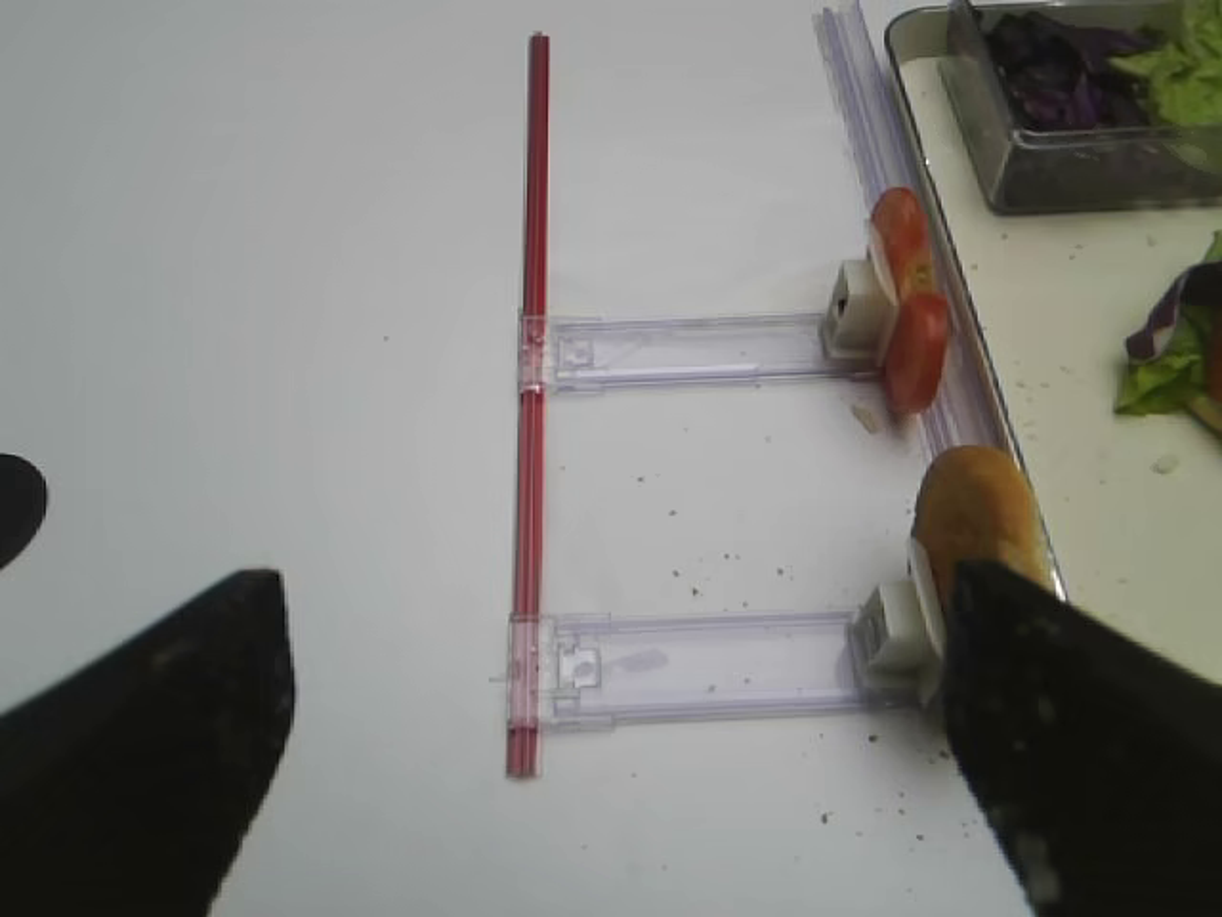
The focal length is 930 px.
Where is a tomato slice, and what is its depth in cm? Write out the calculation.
Pixel: (913, 358)
Endpoints: (902, 414), (929, 293)
Size in the image = √((929 − 902)² + (414 − 293)²) = 124 px
Real size ≈ 4.8 cm
Depth = focal length × real size / size in the image = 930 × 4.8 / 124 = 36.0 cm
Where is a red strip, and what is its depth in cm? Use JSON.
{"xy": [527, 564], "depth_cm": 35.4}
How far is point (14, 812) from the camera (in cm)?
6.8
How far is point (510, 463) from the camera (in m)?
0.379
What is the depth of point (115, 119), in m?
0.502
